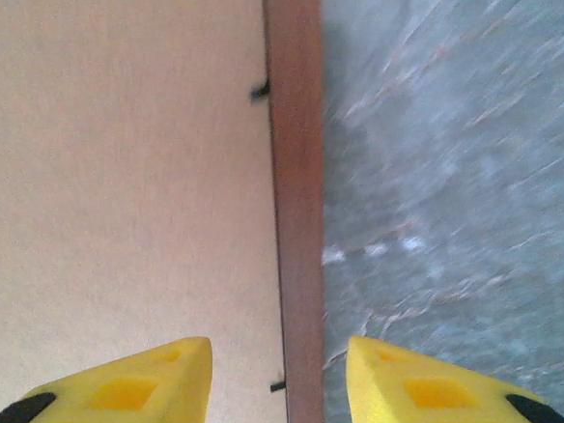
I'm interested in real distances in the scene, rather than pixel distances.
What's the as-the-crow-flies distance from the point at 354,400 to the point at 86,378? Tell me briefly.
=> Somewhere around 0.057 m.
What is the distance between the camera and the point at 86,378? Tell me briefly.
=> I'd say 0.069 m.
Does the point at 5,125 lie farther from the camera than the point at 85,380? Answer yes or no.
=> yes
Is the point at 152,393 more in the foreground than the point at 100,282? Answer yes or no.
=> yes
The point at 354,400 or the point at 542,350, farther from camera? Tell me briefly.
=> Probably the point at 542,350.
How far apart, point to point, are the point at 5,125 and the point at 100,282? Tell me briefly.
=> Looks like 0.068 m.
